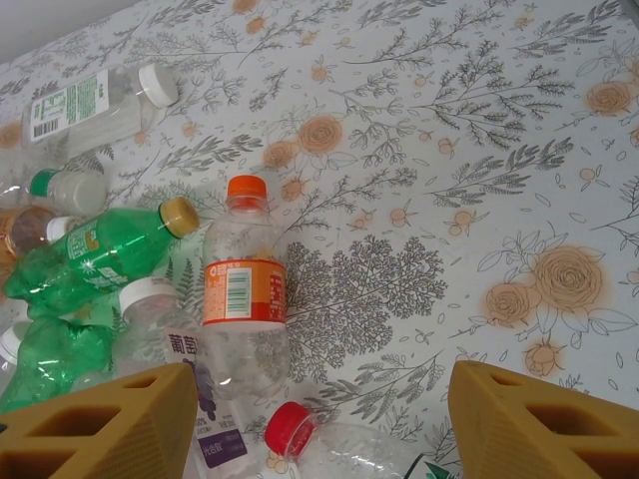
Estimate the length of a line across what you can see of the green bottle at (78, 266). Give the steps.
Physical span ≈ 15.9 cm
Edge pixels: (15, 298), (194, 210)
Span in the image = √((194 - 15)² + (298 - 210)²) = 199 px
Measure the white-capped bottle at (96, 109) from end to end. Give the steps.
Physical span ≈ 15.9 cm
Edge pixels: (23, 137), (173, 81)
Span in the image = √((173 - 23)² + (137 - 81)²) = 160 px
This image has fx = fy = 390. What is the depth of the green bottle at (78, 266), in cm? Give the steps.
Depth = focal length · physical span / span in the image = 390 · 15.9 / 199 = 31.2 cm
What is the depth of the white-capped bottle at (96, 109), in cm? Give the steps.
Depth = focal length · physical span / span in the image = 390 · 15.9 / 160 = 38.8 cm
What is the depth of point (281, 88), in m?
0.374
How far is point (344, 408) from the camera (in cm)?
27.0
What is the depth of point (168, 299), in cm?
28.9
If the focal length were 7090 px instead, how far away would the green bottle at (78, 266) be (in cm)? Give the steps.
Depth = focal length · physical span / span in the image = 7090 · 15.9 / 199 = 566.5 cm
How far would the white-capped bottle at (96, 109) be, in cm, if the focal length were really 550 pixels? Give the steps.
Depth = focal length · physical span / span in the image = 550 · 15.9 / 160 = 54.7 cm
